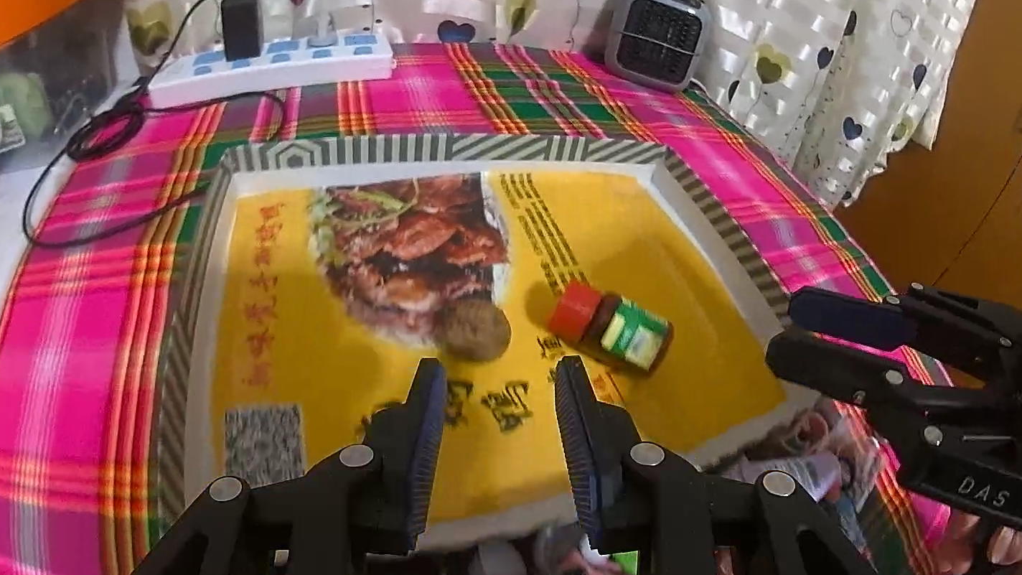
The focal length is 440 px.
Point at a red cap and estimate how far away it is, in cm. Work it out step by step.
Position in the image: (577, 306)
Opposite edges: (559, 336), (588, 285)
Apparent span = sqrt((588 - 559)^2 + (336 - 285)^2) = 59 px
Real span ≈ 2.8 cm
Distance = focal length * real span / apparent span = 440 * 2.8 / 59 = 20.9 cm
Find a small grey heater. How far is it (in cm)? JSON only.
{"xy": [657, 39], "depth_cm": 46.8}
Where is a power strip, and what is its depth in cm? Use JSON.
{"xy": [362, 56], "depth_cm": 38.2}
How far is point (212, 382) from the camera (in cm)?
16.7
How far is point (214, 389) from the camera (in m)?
0.17
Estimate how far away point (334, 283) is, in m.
0.22
